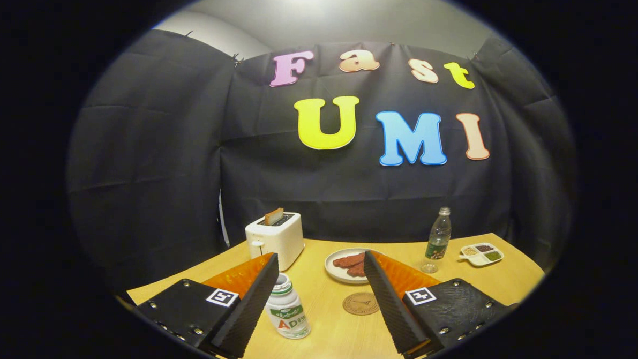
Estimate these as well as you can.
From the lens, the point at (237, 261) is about 51.2 cm away.
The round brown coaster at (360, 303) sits 29.0 cm from the camera.
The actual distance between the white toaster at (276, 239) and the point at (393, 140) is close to 66.9 cm.
